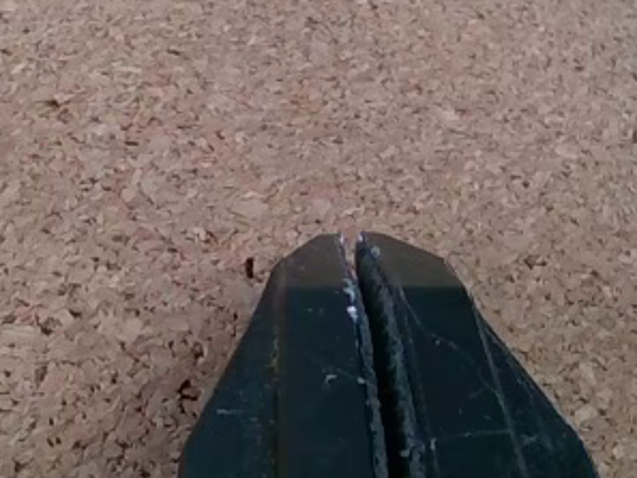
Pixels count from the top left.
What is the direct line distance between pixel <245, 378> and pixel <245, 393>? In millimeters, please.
Roughly 2 mm.

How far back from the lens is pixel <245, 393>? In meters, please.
It's roughly 0.072 m from the lens.

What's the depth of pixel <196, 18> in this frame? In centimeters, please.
14.0 cm or so.

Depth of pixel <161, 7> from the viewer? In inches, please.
Its depth is about 5.5 in.

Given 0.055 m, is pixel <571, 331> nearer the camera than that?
no

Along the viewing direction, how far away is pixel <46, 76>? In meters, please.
Roughly 0.125 m.

